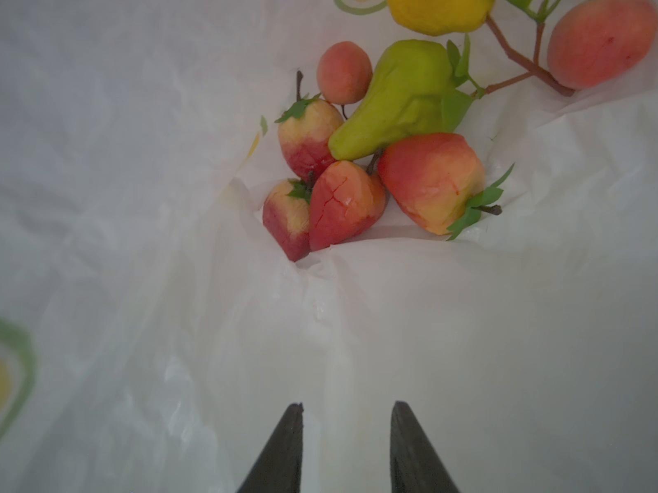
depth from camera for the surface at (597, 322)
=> The surface at (597, 322) appears at a camera distance of 13.2 cm.
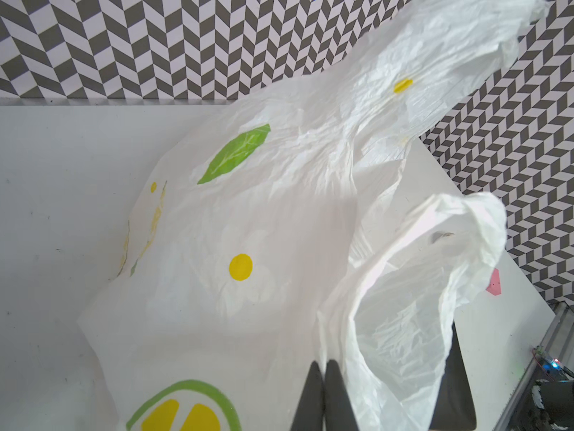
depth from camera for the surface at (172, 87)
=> The surface at (172, 87) appears at a camera distance of 48.0 cm.
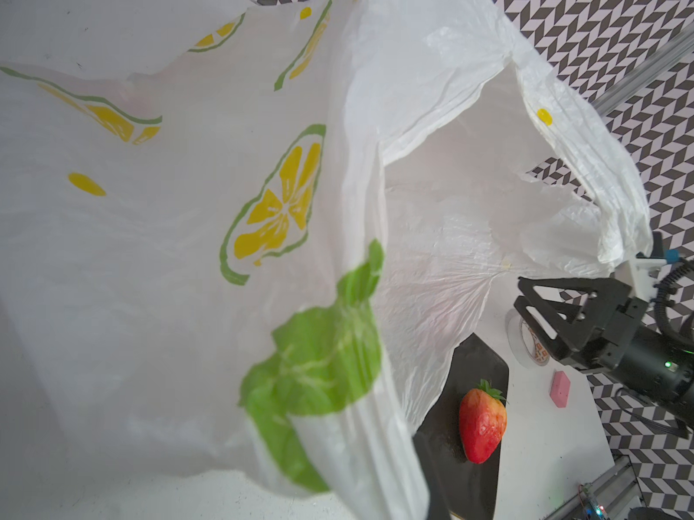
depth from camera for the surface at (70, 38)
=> The surface at (70, 38) appears at a camera distance of 31.3 cm.
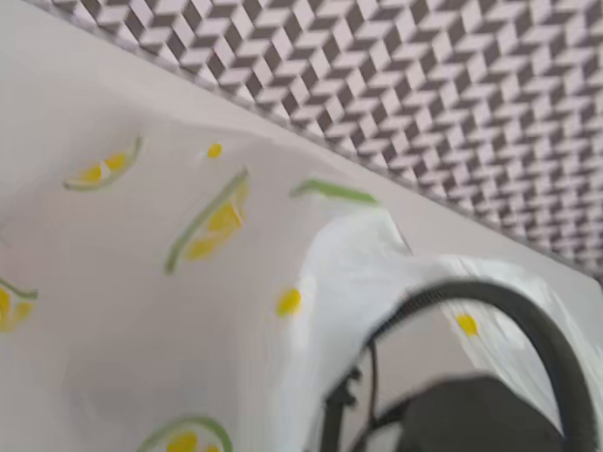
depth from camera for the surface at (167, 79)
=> The surface at (167, 79) appears at a camera distance of 62.5 cm.
